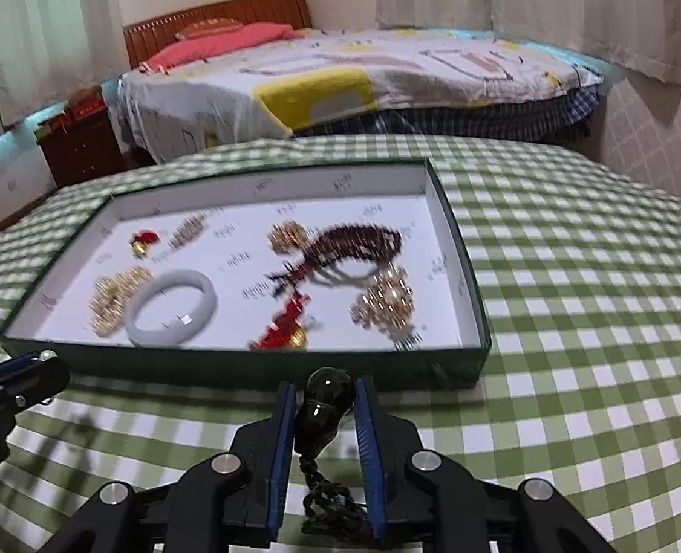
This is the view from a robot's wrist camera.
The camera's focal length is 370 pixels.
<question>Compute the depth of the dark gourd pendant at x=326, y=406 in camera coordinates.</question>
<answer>Approx. 11.5 centimetres</answer>
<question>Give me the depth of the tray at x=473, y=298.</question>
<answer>Approx. 18.3 centimetres</answer>
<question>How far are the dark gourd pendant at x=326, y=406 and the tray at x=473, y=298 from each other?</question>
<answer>Approx. 10.5 centimetres</answer>
